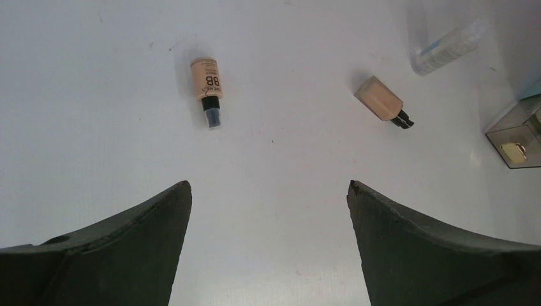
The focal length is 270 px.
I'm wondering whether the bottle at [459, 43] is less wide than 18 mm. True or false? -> false
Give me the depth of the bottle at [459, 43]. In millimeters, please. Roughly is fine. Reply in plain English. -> The bottle at [459, 43] lies at roughly 395 mm from the camera.
